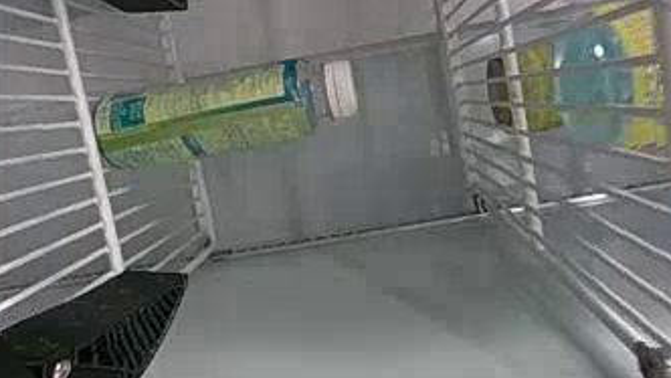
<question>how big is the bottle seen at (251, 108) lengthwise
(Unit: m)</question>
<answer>~0.179 metres</answer>
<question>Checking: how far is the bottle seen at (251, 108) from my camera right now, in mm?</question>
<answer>~283 millimetres</answer>
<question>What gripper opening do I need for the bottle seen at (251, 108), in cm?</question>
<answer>~5.3 centimetres</answer>
